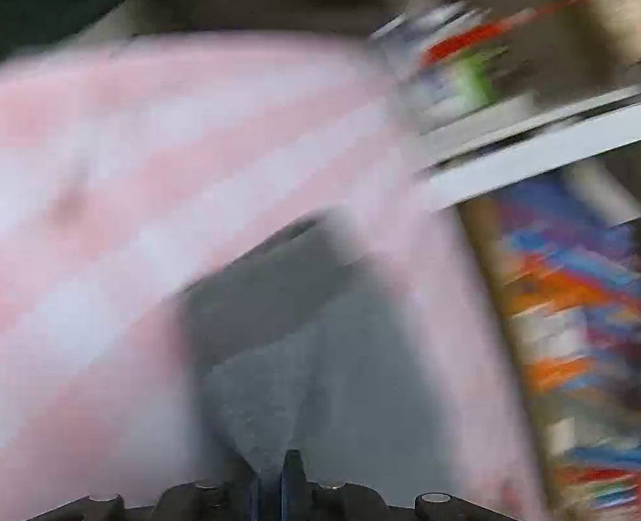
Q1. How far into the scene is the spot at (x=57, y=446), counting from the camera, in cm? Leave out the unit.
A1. 12.3

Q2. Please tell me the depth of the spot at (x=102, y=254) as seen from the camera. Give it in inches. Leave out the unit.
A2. 6.5

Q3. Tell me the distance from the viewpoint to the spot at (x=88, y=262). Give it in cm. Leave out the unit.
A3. 15.9

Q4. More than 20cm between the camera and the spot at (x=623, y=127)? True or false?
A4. true

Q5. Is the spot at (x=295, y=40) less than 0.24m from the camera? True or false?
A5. false

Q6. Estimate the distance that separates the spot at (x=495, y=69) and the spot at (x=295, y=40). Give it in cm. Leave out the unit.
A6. 45.3

